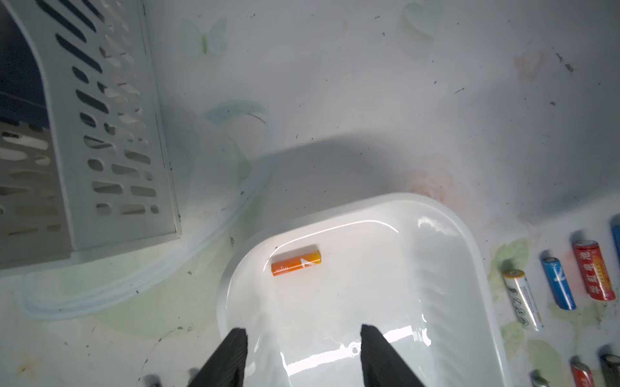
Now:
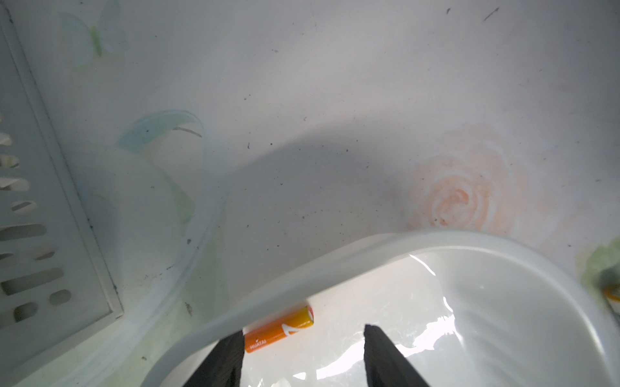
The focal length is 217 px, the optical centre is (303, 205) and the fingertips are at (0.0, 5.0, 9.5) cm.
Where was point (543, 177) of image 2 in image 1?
[477, 194]
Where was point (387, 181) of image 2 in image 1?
[383, 179]
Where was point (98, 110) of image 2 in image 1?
[195, 89]
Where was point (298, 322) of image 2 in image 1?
[312, 259]
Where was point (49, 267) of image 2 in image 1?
[150, 187]
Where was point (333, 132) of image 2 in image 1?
[354, 139]
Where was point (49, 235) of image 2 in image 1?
[151, 165]
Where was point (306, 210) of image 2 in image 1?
[329, 187]
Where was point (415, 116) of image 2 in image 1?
[406, 141]
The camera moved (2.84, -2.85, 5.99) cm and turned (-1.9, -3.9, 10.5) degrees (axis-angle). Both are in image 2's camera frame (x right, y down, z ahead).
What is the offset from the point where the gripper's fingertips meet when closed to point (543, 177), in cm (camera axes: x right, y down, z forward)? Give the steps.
Same point in image 1: (477, 194)
Lens distortion: small
With the camera's turn undone = (477, 194) rotated by (1.9, 3.9, -10.5) degrees = (498, 151)
Shift in x = 498 - 543 = -45 px
Pixels from centre = 498 - 303 = 195 px
Depth = (focal length * move right - pixels from centre * move ahead) / shift = (217 * 2.84 - 195 * 5.99) / (-45) = (616.28 - 1168.05) / (-45) = -551.77 / (-45) = 12.3 cm
Right of the camera = (x - centre x) * depth / focal length = (543 - 303) * 12.3 / 217 = 13.6 cm
Down from the camera = (y - centre y) * depth / focal length = (177 - 205) * 12.3 / 217 = -1.6 cm
From the fingertips = (right, down, depth) - fingertips = (13.6, -1.6, 12.3) - (0.0, 5.0, 9.5) = (13.6, -6.6, 2.8) cm
Would closing now pinch that exact spot? no
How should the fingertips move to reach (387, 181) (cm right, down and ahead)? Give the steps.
Same point in image 1: (383, 179)
Lens distortion: small
With the camera's turn undone = (383, 179) rotated by (1.9, 3.9, -10.5) degrees = (394, 155)
Shift in y = 155 - 181 = -26 px
Pixels from centre = 155 - 205 = -50 px
Depth = (focal length * move down - pixels from centre * move ahead) / shift = (217 * (-2.85) - (-50) * 5.99) / (-26) = (-618.45 - (-299.5)) / (-26) = -318.95 / (-26) = 12.3 cm
Right of the camera = (x - centre x) * depth / focal length = (387 - 303) * 12.3 / 217 = 4.8 cm
Down from the camera = (y - centre y) * depth / focal length = (181 - 205) * 12.3 / 217 = -1.4 cm
From the fingertips = (right, down, depth) - fingertips = (4.8, -1.4, 12.3) - (0.0, 5.0, 9.5) = (4.8, -6.4, 2.8) cm
Would closing now pinch that exact spot? no
